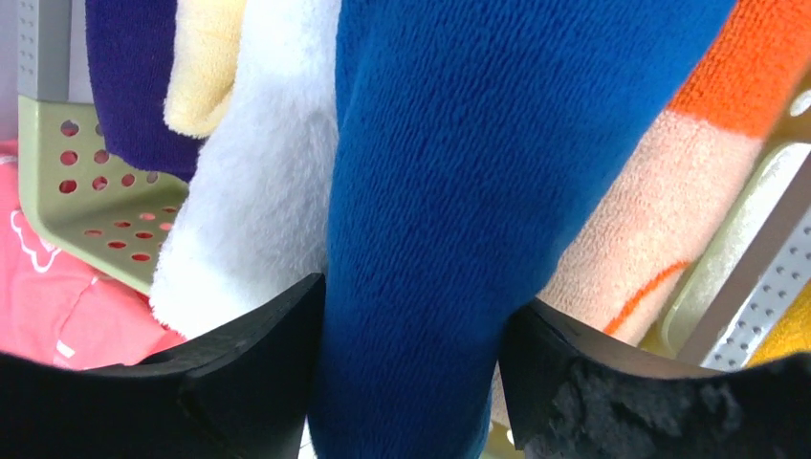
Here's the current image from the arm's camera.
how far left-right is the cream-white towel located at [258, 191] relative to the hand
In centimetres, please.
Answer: About 5.0 centimetres to the left.
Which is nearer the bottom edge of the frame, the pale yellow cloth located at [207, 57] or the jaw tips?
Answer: The jaw tips are nearer the bottom of the frame than the pale yellow cloth located at [207, 57].
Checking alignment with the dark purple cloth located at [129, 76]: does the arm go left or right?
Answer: The dark purple cloth located at [129, 76]? left.
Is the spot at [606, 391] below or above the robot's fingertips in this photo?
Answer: The spot at [606, 391] appears below the robot's fingertips in the photo.
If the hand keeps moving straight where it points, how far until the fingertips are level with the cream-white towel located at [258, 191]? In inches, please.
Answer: 0.7 inches.
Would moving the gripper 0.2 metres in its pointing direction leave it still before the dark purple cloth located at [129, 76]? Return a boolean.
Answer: false
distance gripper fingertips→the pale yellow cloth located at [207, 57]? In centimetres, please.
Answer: approx 11.0 centimetres
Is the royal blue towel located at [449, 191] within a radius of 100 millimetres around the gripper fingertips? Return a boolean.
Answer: true
